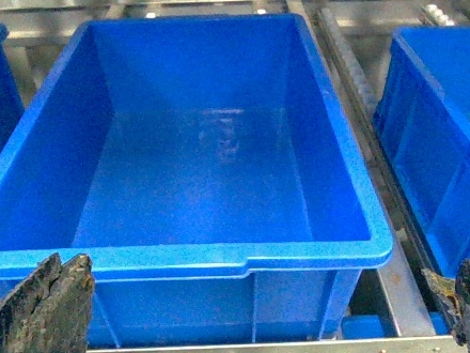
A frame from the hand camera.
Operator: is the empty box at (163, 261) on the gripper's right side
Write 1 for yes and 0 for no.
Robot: 0
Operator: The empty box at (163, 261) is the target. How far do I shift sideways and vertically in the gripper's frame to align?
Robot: left 6.3cm / down 14.1cm
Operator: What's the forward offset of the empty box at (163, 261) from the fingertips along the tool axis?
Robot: 16.2cm
